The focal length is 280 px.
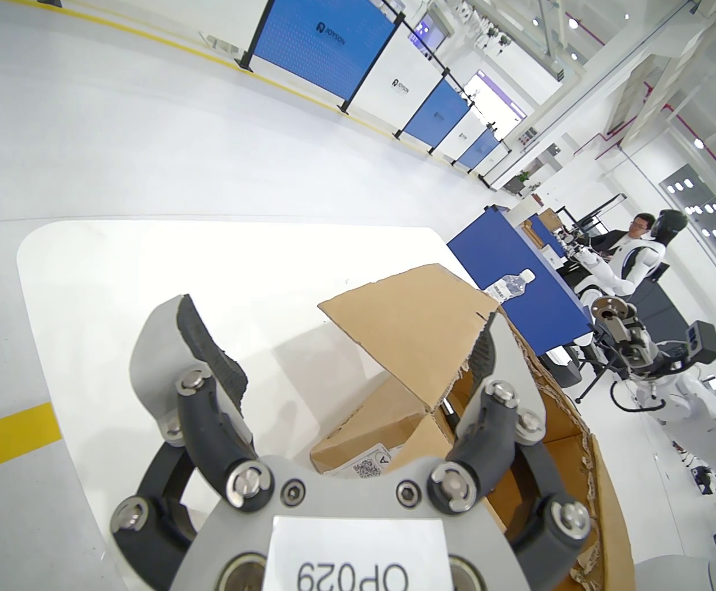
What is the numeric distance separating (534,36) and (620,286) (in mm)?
5645

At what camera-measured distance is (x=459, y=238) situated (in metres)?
1.23

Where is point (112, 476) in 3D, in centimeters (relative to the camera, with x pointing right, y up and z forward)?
(-17.9, -13.2, 17.8)

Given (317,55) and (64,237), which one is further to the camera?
(317,55)

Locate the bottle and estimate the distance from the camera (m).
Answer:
(510, 286), 0.703 m

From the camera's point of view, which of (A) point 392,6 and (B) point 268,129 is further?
(A) point 392,6

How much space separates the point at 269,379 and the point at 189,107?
6.407 feet

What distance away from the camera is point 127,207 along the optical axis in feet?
3.22

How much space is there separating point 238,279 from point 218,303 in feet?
0.15

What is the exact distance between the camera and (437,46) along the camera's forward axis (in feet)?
16.33

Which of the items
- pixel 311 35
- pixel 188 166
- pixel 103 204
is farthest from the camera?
pixel 311 35

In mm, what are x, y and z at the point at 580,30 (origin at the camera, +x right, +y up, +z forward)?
(4093, 4885, 4636)

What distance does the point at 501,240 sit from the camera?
1131 millimetres

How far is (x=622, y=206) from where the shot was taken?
18.096 feet

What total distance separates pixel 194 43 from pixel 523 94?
20.445 feet

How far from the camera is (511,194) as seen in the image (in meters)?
6.95

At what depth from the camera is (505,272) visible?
1.15m

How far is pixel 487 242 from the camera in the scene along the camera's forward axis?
3.789 feet
